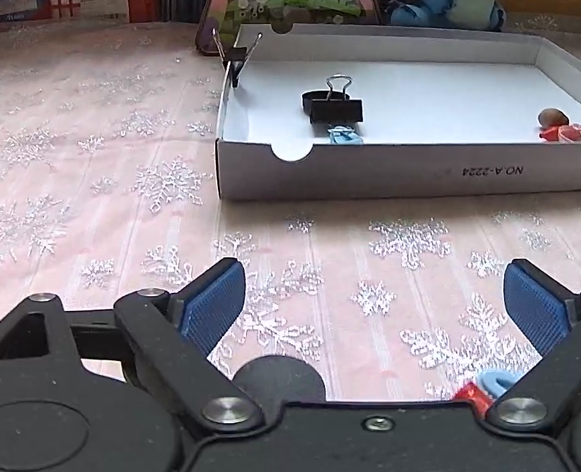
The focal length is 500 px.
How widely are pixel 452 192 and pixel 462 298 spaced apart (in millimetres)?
77

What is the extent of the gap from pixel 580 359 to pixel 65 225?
24.2 centimetres

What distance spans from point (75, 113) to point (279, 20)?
22.0 cm

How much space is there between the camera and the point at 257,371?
0.18 m

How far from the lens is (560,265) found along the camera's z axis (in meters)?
0.22

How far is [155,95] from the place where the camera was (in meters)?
0.37

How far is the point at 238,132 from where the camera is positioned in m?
0.30

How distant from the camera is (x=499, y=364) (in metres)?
0.18

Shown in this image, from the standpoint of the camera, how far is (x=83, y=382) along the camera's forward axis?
7.0 centimetres

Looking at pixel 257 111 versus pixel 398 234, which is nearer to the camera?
pixel 398 234

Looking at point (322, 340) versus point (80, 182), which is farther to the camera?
point (80, 182)

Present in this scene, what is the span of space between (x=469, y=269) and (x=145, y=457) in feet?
0.65

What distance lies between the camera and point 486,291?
0.21 meters

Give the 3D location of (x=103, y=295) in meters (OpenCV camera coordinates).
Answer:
(-0.083, 0.028, 0.210)

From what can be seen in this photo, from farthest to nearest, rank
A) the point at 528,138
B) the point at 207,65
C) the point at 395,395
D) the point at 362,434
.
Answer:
the point at 207,65, the point at 528,138, the point at 395,395, the point at 362,434

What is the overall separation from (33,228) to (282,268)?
0.443 feet

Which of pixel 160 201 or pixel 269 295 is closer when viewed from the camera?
pixel 269 295

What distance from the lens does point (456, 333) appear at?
19.8cm

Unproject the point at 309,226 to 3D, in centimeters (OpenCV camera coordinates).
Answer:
(1.0, -0.5, 25.0)

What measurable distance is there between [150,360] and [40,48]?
482 millimetres

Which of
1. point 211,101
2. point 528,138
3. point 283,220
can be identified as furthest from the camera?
point 211,101

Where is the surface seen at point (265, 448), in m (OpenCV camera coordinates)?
(-0.004, 0.027, 0.060)

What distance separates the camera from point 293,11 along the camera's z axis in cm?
44.4
